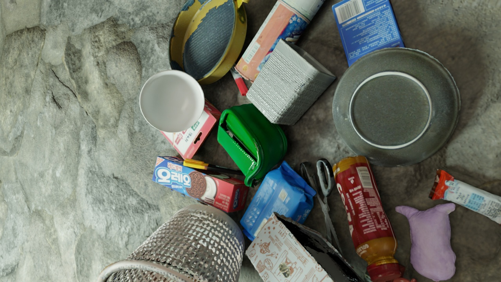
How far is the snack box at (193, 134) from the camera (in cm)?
74.5
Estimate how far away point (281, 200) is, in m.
0.591
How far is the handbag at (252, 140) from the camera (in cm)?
64.4
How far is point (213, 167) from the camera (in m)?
0.690
